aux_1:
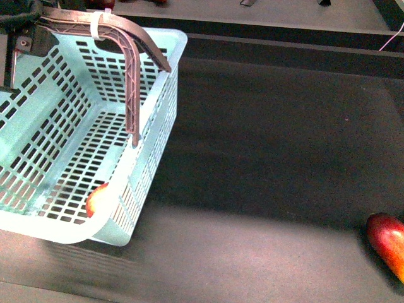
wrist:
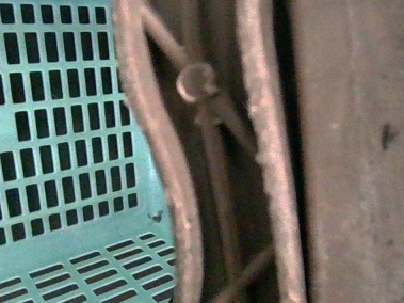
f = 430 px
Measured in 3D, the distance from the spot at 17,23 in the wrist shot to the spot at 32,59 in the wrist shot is 25 mm.
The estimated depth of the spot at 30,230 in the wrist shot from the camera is 324 mm.
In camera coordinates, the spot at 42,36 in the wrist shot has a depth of 303 mm.
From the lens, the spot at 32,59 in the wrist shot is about 303 mm away.
